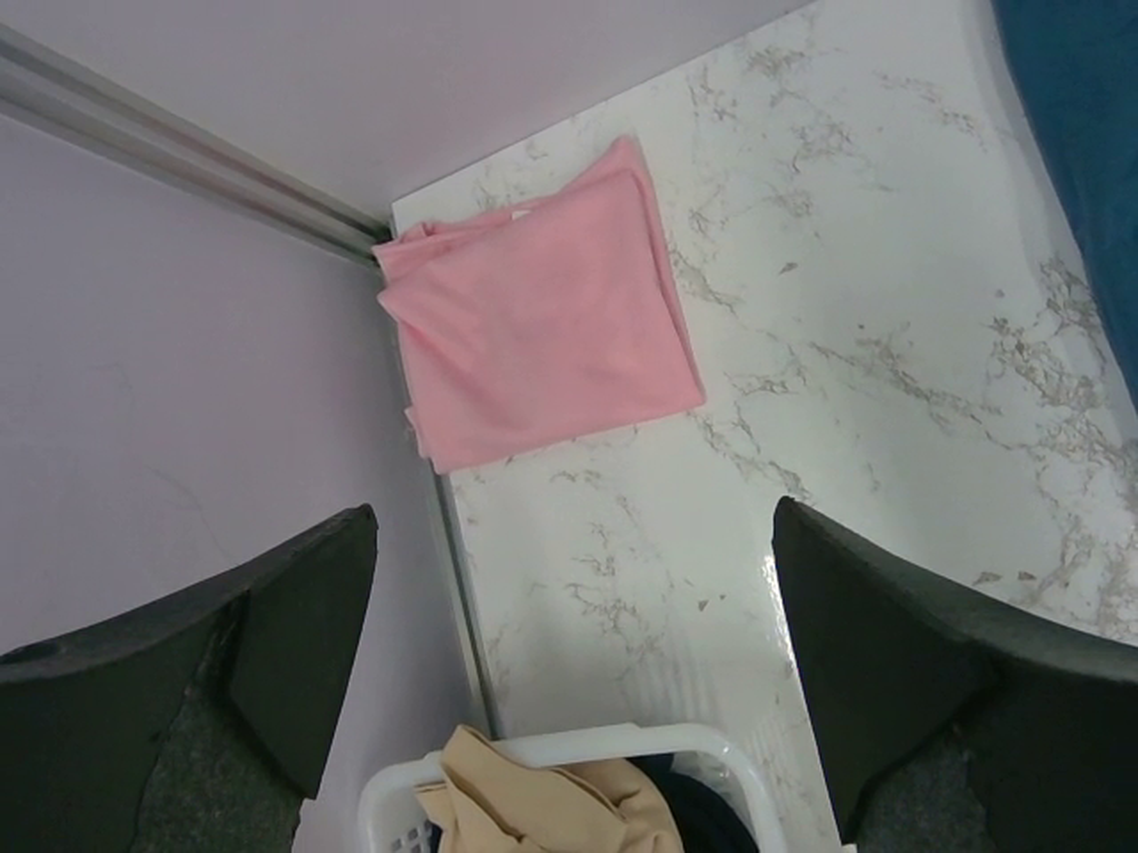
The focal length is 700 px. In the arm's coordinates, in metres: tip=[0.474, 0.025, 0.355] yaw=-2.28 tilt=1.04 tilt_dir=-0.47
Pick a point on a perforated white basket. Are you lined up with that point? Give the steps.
Perforated white basket: pixel (393, 821)
Spot straight below the gripper: (778, 509)
Gap right in the image ≈ -0.237 m
Gap up in the image ≈ -0.200 m
Image right, in the arm's axes = (cos(yaw), sin(yaw)) = (cos(-2.28), sin(-2.28)) = (-0.651, -0.759)
Image up, in the arm's axes = (-sin(yaw), cos(yaw)) = (0.759, -0.651)
Move = gap right × image right + gap up × image up = -0.237 × (-0.651, -0.759) + (-0.200) × (0.759, -0.651) = (0.002, 0.310) m
Goal = tip + move = (0.474, 0.025) + (0.002, 0.310) = (0.476, 0.335) m
Distance to move = √(0.002² + 0.310²) = 0.310 m
Lined up (within 0.02 m)? 0.310 ≥ 0.02, so no
